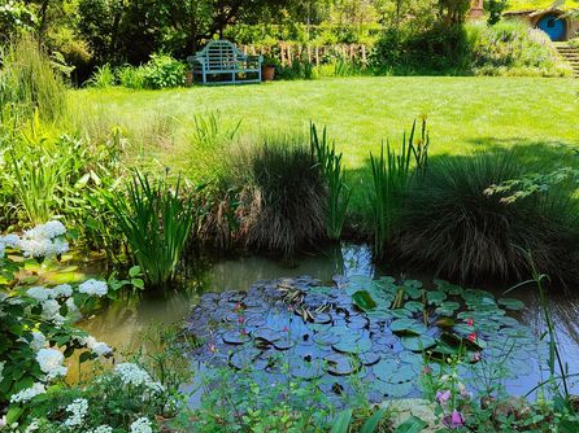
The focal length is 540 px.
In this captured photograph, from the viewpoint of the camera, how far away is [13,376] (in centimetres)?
182

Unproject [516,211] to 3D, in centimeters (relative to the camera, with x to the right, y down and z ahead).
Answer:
(164, -3, 385)

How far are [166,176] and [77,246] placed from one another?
36.0 inches

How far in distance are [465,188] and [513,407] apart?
7.27 feet

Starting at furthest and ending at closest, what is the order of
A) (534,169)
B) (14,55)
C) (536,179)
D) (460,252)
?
(14,55)
(534,169)
(460,252)
(536,179)

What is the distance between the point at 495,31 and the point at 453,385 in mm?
15565

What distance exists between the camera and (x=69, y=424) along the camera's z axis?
1.53m

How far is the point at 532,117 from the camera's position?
7.81 metres

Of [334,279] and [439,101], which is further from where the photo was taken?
[439,101]

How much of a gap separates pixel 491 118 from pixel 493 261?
15.3 feet

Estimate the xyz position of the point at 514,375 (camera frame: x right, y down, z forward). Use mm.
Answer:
(1138, 803, 2695)

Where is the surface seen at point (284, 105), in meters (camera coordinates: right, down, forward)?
(-0.07, -1.93, 9.43)

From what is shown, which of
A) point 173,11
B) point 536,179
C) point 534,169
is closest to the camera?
point 536,179

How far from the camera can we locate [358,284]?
3.84 metres

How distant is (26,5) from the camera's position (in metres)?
10.8

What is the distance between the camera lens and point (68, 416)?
173 centimetres

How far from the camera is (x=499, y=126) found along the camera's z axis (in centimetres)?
744

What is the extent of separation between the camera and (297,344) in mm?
3088

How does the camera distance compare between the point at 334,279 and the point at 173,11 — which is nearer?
the point at 334,279

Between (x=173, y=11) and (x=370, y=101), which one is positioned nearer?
(x=370, y=101)

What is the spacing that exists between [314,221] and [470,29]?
13.4 metres

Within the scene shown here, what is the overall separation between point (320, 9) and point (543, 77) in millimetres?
8773

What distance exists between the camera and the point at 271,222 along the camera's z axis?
14.6 feet
